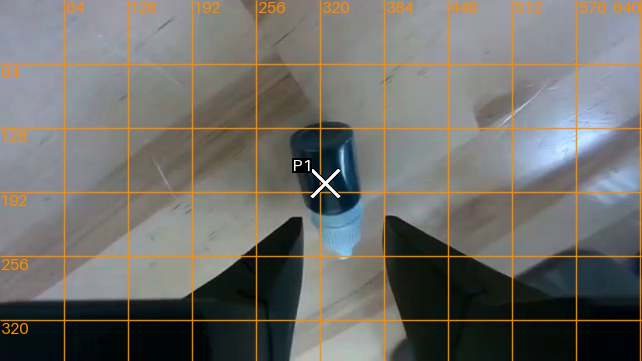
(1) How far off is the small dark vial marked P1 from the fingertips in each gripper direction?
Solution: left 0.009 m, up 0.022 m, back 0.009 m
